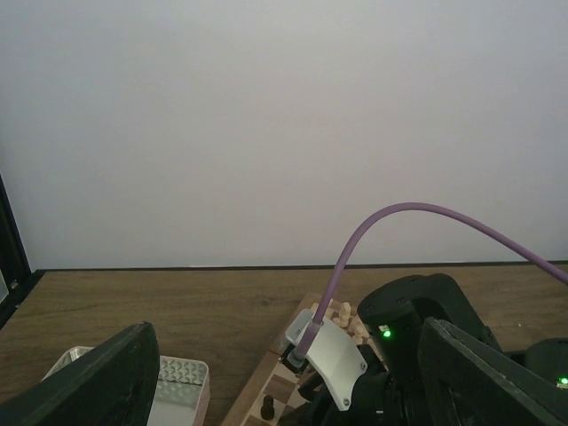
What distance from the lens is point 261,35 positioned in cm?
51.0

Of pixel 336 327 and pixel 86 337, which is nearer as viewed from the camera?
pixel 336 327

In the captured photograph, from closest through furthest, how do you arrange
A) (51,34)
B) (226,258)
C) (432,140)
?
(51,34)
(432,140)
(226,258)

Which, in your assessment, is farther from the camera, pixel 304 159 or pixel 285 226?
pixel 285 226

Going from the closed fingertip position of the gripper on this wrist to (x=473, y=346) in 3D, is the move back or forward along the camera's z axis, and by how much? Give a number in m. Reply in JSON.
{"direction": "back", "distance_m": 0.021}

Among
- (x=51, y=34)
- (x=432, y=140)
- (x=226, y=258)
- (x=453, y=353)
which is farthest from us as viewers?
(x=226, y=258)

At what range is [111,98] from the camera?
521mm

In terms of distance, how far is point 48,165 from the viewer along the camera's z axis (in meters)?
0.553

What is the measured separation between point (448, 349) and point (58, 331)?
56.7 cm

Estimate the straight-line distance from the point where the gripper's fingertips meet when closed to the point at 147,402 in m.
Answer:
0.039

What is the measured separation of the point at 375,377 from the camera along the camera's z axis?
279mm

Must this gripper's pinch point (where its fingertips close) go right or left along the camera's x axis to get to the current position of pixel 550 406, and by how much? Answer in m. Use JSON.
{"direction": "right", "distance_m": 0.040}

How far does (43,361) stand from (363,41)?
639mm

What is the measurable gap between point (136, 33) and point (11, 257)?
0.435m

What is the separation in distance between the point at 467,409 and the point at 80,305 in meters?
0.598

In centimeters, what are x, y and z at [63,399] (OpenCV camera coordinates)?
(-3.7, 3.1, 5.7)

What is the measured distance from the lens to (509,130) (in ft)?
2.106

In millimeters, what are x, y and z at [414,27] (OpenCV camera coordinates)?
(197, -292, 536)

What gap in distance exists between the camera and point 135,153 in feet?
1.851

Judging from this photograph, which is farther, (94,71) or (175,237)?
(175,237)

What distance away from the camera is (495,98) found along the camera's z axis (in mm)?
609

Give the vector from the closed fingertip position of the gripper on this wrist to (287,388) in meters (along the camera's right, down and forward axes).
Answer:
(-0.001, 0.172, 0.319)

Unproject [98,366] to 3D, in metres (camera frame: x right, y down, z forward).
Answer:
(-0.037, 0.030, 0.068)

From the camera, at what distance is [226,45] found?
1.673 feet

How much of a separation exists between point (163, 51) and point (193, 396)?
470 mm

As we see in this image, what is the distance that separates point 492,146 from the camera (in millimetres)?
653

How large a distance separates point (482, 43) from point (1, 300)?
907 millimetres
